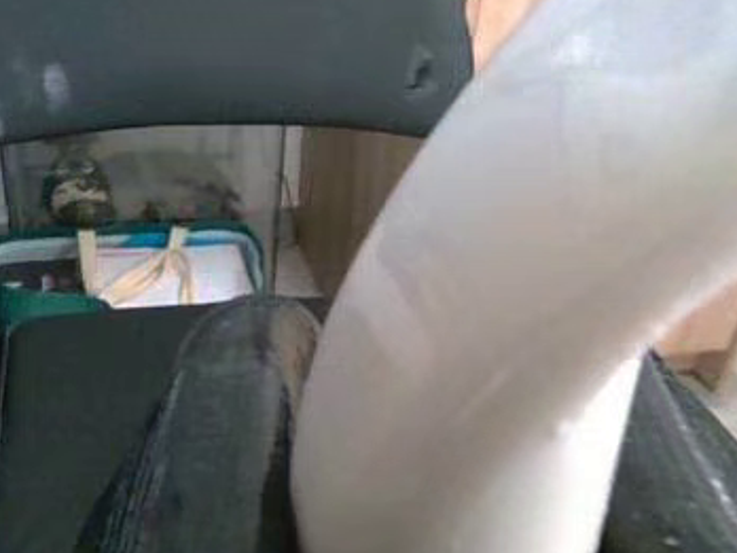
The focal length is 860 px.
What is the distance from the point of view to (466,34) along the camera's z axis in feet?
2.335

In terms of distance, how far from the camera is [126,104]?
2.082 feet

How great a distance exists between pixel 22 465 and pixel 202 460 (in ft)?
1.885

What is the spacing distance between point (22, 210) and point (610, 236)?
132.4cm

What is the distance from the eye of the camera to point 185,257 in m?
1.111

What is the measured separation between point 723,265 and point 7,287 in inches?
41.81

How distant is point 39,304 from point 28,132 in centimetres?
41.3

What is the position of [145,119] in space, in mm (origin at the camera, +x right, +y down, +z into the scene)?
(-169, -118, 643)

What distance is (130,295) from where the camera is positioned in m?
1.032

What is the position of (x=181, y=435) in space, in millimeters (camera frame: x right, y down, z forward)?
(-14, 12, 61)

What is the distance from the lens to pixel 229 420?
6.3 cm

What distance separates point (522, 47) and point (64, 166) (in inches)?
52.60

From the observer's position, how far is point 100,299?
97.8 centimetres

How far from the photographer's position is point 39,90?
61.1 centimetres

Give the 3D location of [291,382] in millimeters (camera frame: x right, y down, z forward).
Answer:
(-6, 9, 69)

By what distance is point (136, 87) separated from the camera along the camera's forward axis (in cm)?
63.7

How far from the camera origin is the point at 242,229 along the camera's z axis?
116.7 centimetres
